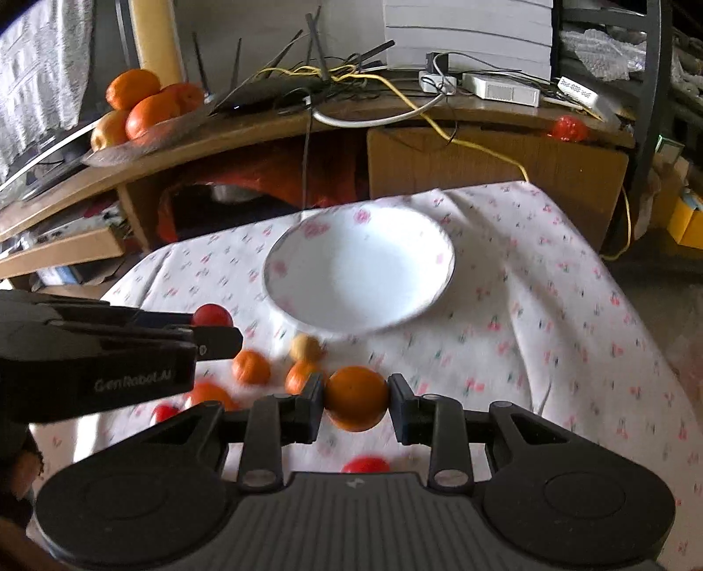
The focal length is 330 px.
Prompt: From the viewpoint of this shot, is the surface at x=162, y=410 under 100 millimetres away? True or false?
Response: False.

Prompt: From the viewpoint of this shot, is the surface at x=442, y=276 under 670 millimetres away? True or false?
Response: True.

Prompt: From the viewpoint of this shot, is the surface at x=355, y=169 under 1000 millimetres away? True or false?
Response: True.

Prompt: From the viewpoint of this shot, is the surface at x=122, y=270 under 1000 millimetres away? True or false?
Response: True.

